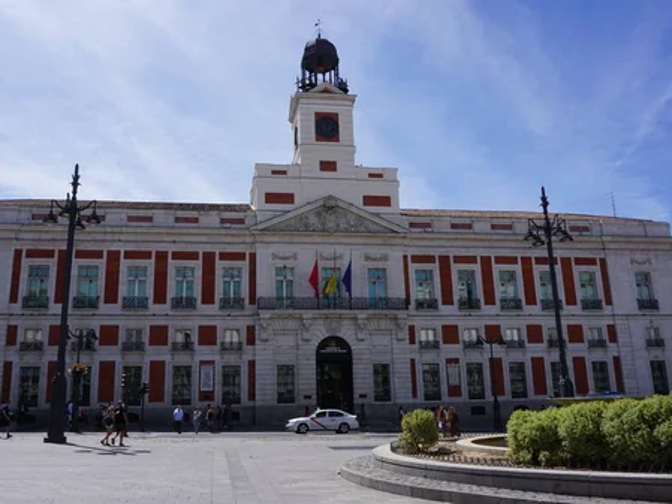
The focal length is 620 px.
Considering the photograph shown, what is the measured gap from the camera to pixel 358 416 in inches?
1345

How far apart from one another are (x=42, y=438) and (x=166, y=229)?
14.7 meters

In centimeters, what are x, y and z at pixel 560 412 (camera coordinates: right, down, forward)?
(359, 257, 1019)

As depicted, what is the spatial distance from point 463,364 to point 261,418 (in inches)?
477

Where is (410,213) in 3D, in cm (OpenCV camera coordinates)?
(495, -259, 4162)

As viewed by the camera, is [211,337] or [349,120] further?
[349,120]

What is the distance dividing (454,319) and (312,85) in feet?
58.6

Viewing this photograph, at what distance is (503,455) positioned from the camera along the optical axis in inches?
455

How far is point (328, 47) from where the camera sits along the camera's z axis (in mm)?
41480

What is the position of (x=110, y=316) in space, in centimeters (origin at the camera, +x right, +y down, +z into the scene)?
(-1235, 352, 3323)

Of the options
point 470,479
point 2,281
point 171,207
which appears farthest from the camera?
point 171,207

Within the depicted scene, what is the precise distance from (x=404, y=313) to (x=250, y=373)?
9.42 metres

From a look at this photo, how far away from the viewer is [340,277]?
36.0m

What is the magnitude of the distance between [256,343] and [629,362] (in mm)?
22430

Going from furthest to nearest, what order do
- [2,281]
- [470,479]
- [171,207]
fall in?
1. [171,207]
2. [2,281]
3. [470,479]

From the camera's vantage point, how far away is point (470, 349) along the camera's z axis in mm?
36782

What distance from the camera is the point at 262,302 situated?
34441 mm

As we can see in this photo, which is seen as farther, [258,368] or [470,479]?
[258,368]

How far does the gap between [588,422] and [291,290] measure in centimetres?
2678

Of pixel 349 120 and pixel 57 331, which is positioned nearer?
pixel 57 331

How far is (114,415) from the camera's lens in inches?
841

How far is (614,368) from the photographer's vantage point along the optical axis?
38.2 m

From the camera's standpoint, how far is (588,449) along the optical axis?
939cm
